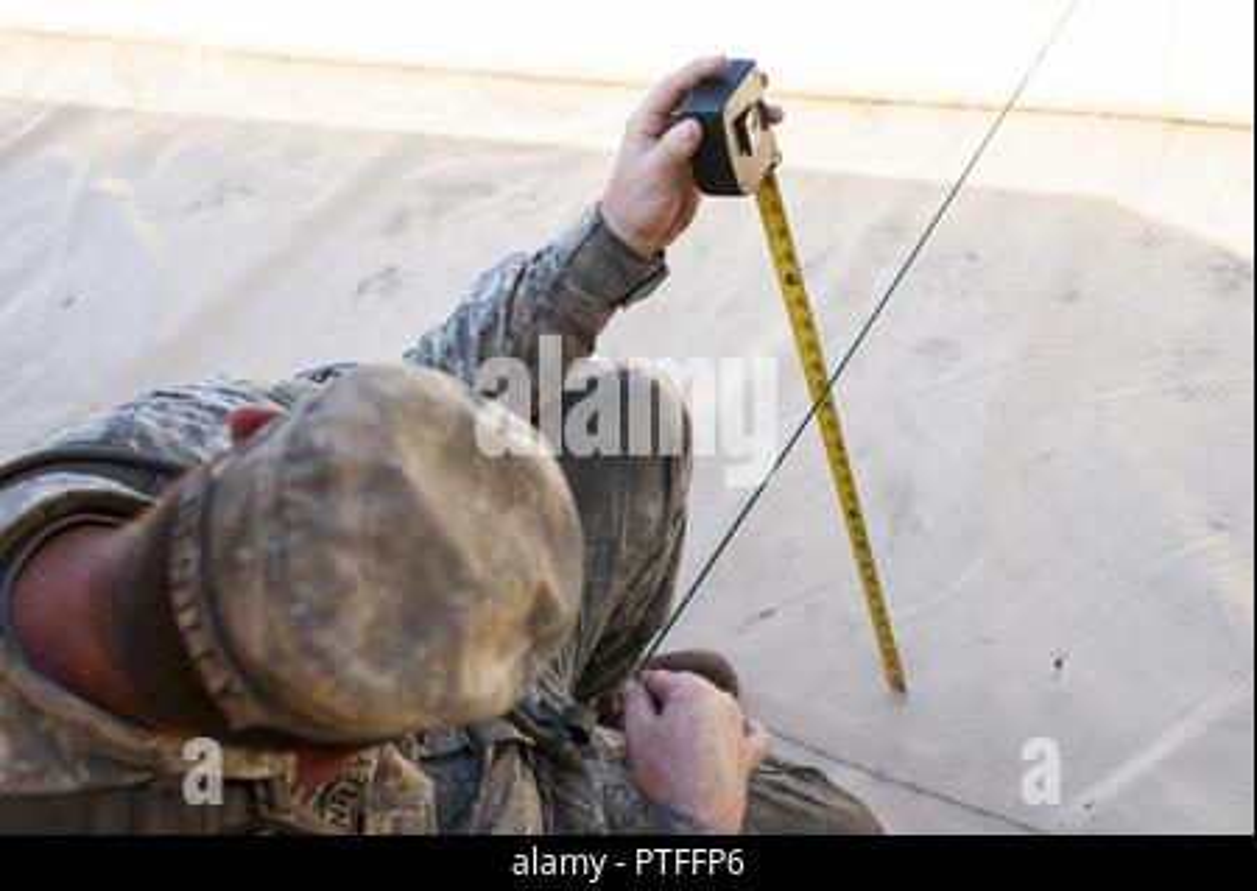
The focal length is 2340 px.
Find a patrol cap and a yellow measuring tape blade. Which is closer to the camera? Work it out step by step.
Patrol cap: at (375, 562), depth ≈ 115.7 cm
Yellow measuring tape blade: at (828, 420), depth ≈ 170.4 cm
Compare the depths: 115.7 < 170.4
Answer: patrol cap
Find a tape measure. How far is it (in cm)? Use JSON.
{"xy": [750, 171], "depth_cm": 153.4}
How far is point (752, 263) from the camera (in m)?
2.204
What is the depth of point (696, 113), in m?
1.514
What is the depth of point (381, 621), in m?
1.159
